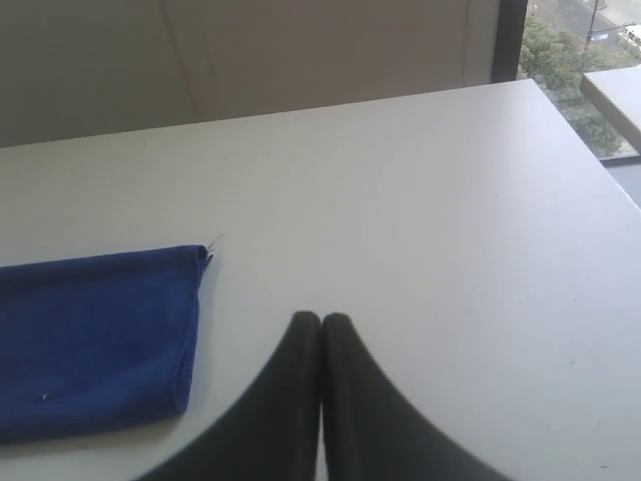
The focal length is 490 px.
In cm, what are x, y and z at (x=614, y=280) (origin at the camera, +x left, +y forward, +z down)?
(-23.2, 39.3, 4.8)

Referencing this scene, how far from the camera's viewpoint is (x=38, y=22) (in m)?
0.715

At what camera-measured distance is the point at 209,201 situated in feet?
1.804

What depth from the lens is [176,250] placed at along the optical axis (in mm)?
466

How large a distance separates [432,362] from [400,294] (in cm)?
6.8

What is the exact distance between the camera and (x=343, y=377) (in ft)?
0.284

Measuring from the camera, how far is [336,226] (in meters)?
0.489

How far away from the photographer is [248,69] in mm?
804

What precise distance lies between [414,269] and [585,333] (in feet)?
0.448

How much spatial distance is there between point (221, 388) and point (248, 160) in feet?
1.003

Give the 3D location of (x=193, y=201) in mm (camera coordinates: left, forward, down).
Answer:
(141, 554, -19)

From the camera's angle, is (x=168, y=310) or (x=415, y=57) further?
(x=415, y=57)

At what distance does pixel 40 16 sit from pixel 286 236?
1.727ft

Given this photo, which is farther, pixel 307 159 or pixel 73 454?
pixel 307 159

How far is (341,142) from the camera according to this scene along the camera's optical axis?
1.984 feet

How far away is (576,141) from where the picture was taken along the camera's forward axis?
1.763ft

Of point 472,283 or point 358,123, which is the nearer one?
point 472,283

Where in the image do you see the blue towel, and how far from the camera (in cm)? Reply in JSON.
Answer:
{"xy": [95, 337], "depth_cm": 41.3}
